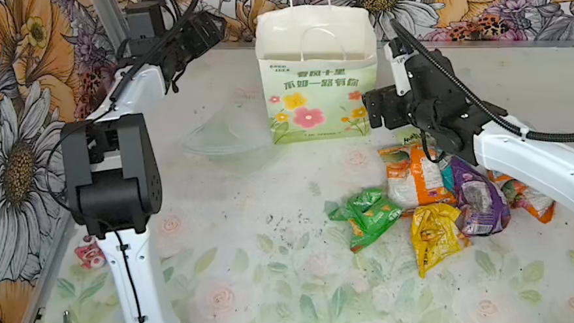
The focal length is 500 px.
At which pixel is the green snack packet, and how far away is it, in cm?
(369, 215), 87.2 cm
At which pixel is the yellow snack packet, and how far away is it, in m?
(437, 237), 0.853 m
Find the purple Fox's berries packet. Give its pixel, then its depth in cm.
(482, 210), 88.6 cm
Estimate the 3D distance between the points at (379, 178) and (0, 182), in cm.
66.2
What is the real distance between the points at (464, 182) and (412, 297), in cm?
22.2
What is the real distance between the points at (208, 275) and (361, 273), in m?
0.27
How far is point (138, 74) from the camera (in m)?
0.72
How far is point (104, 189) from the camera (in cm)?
58.5
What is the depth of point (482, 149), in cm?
63.4
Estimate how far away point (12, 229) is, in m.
0.85
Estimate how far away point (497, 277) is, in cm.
87.6
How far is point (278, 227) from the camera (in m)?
0.93
